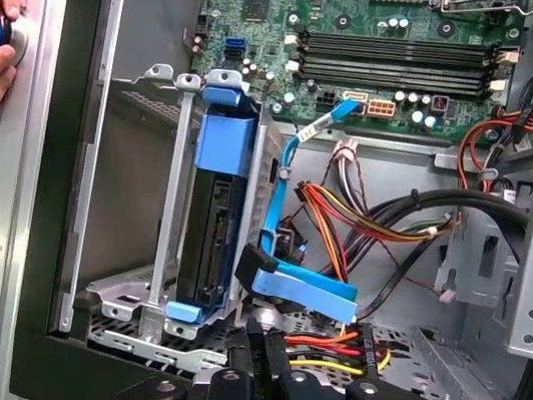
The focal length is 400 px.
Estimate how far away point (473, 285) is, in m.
0.251
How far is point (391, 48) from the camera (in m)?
0.299
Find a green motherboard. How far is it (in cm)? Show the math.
Location: (318, 33)
Opposite edges: (197, 24), (502, 54)
Apparent size = √((502 - 197)² + (54 - 24)²) = 306 px
Real size ≈ 23.1 cm
Distance from the camera = focal length × real size / apparent size = 400 × 23.1 / 306 = 30.2 cm
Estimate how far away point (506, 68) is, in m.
0.277
